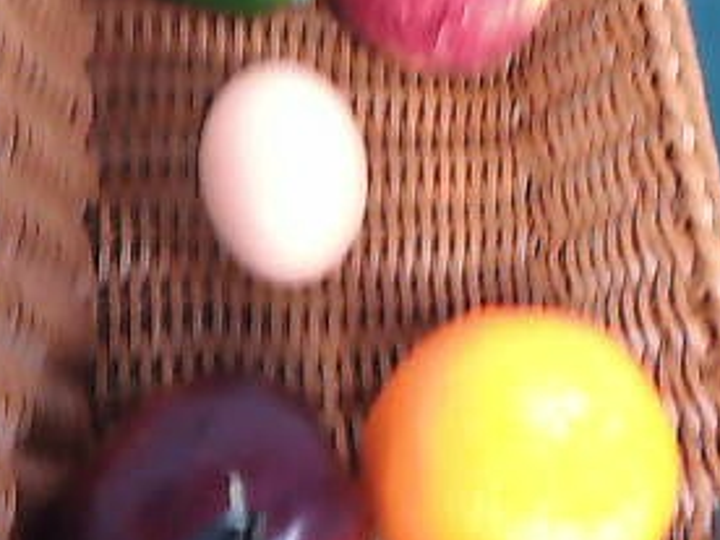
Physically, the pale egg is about 6.0 cm in length.
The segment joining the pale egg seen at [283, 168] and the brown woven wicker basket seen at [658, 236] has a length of 10.5 cm.
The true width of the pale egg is 4.3 cm.
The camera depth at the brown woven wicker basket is 32.9 cm.
